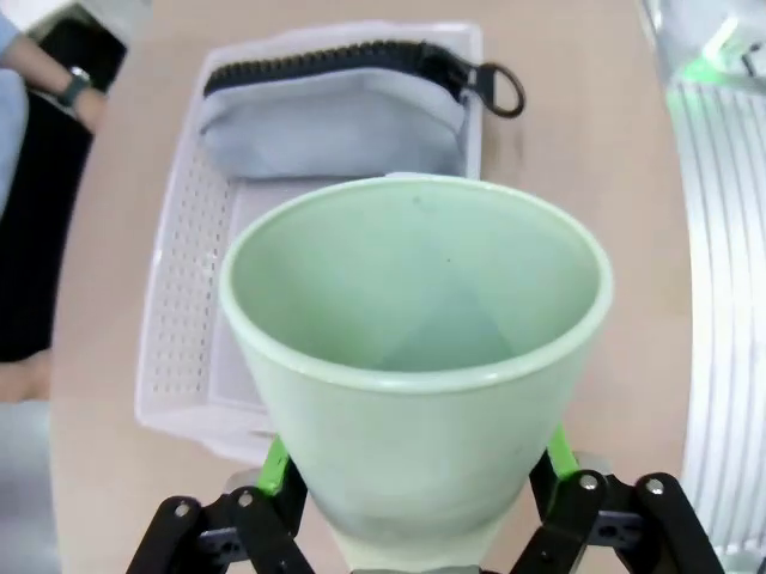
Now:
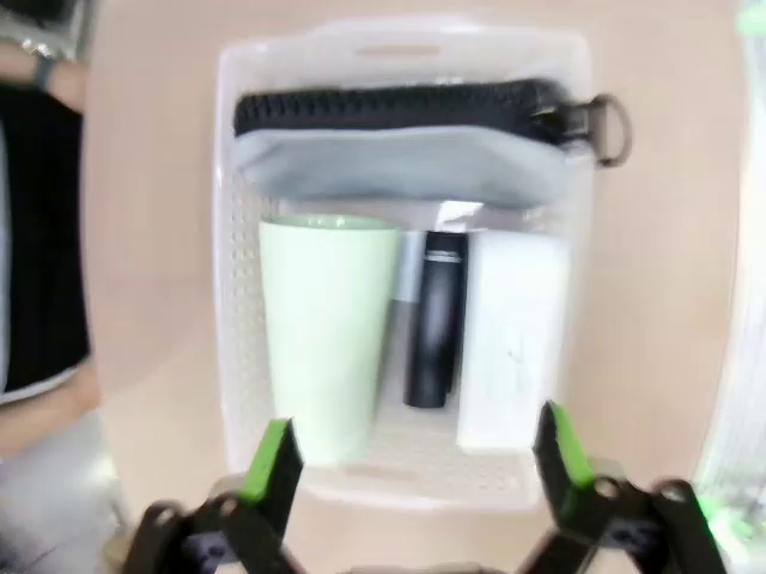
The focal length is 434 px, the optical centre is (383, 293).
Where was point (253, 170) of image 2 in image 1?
[212, 132]
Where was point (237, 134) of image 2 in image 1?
[204, 98]
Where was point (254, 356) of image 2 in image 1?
[192, 322]
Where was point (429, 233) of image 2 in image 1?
moved
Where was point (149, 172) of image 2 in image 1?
[139, 165]
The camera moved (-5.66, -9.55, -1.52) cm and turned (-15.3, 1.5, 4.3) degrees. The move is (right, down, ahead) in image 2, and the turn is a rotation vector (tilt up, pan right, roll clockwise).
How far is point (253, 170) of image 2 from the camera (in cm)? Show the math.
Same point in image 1: (212, 132)
Lens distortion: too large to triangulate
Estimated depth ≈ 24.9 cm
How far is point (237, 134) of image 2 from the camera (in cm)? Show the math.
Same point in image 1: (204, 98)
Lens distortion: too large to triangulate
Estimated depth ≈ 22.1 cm
